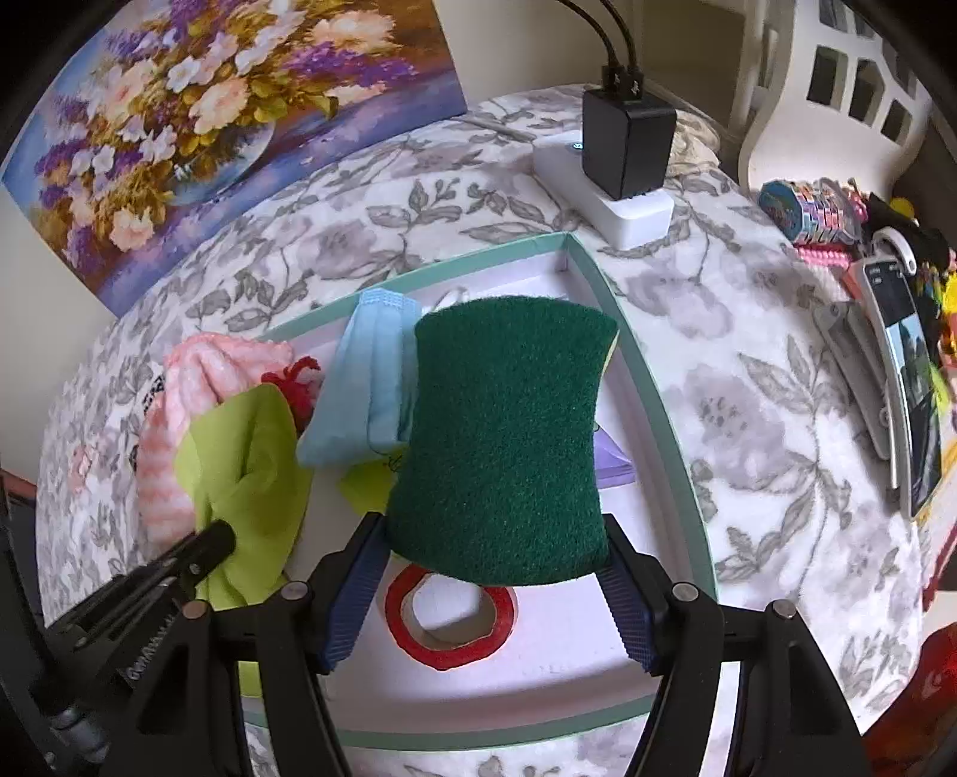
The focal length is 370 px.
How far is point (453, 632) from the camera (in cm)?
15.2
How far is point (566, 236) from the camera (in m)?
0.18
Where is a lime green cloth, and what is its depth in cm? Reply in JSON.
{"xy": [240, 476], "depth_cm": 15.9}
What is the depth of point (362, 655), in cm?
15.4
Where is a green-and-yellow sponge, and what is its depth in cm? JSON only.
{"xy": [493, 500], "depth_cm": 9.9}
